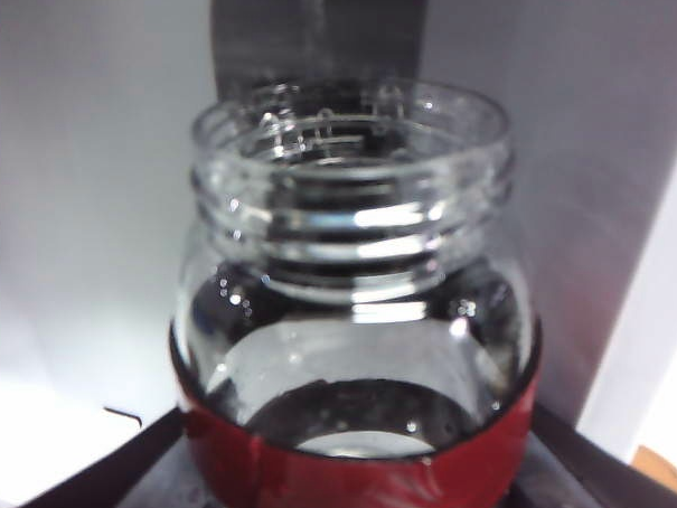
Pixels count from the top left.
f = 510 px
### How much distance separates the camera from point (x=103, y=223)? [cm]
Approximately 16.4 cm.

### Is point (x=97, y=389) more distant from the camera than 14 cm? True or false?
True

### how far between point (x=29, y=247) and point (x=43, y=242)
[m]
0.008 m or so.

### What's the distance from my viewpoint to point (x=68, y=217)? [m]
Looks like 0.166 m.

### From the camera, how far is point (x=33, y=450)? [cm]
The depth is 23.9 cm.

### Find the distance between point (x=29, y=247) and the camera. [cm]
About 18.1 cm.

